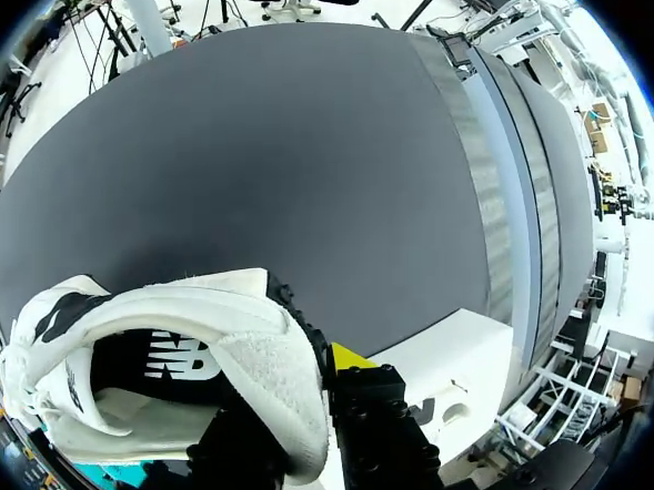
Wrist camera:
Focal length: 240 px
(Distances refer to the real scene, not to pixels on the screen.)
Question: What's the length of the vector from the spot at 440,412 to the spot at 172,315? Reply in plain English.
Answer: Best guess: 0.487 meters.

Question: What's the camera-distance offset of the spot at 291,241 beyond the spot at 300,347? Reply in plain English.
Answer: I'd say 0.256 meters.

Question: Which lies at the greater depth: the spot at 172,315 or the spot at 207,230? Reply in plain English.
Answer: The more distant is the spot at 207,230.

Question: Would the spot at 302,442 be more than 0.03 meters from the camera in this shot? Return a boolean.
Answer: true

